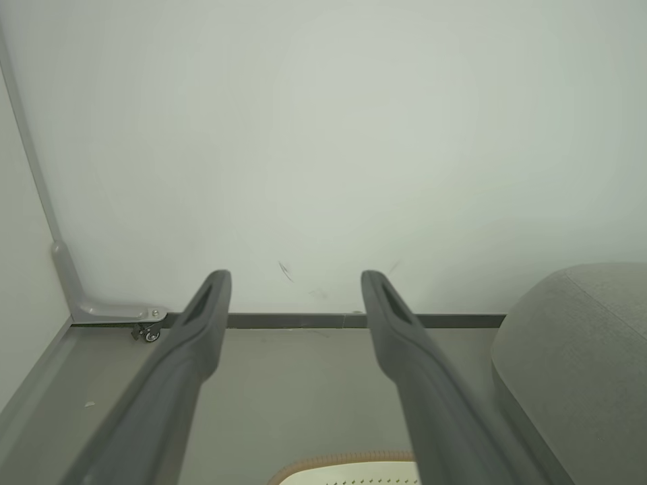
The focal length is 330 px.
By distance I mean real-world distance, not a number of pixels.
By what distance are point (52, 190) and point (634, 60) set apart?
1.23 meters

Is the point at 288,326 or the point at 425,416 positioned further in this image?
the point at 288,326

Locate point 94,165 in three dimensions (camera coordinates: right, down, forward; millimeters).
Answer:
(-478, -162, 654)

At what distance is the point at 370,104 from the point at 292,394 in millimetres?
633

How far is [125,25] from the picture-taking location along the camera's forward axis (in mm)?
562

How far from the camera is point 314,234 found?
78.0 centimetres

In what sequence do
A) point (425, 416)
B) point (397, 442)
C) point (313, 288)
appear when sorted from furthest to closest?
point (313, 288) > point (397, 442) > point (425, 416)

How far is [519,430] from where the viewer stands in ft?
2.04

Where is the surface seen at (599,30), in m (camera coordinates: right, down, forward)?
(0.525, -0.404, 0.633)

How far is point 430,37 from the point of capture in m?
0.62

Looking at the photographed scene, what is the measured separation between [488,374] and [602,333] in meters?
0.38

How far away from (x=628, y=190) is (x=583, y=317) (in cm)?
50.3

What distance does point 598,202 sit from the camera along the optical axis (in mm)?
813

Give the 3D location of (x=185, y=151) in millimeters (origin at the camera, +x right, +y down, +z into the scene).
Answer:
(-283, -188, 665)

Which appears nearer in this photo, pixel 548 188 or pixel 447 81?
pixel 447 81

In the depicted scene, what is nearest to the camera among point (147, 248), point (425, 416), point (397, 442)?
point (425, 416)

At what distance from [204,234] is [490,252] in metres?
0.71

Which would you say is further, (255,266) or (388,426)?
(255,266)

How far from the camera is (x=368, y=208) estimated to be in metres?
0.76

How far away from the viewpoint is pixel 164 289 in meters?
0.80

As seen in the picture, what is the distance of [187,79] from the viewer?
61.1 centimetres

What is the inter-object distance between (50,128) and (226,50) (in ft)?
1.27

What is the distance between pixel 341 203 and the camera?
0.75 metres
